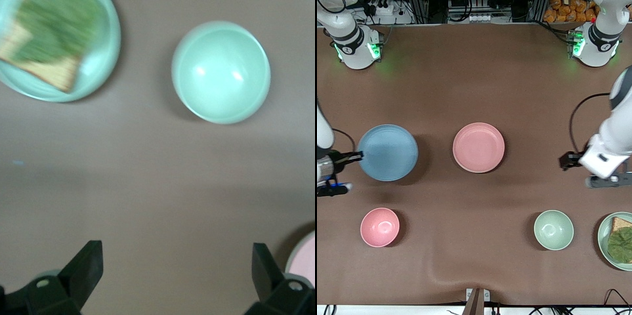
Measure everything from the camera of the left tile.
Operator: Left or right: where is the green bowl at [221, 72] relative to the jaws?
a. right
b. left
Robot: a.
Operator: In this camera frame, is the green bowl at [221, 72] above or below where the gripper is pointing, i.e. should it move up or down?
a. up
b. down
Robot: a.
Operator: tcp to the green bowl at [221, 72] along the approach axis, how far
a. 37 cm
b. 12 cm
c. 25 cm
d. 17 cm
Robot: c.
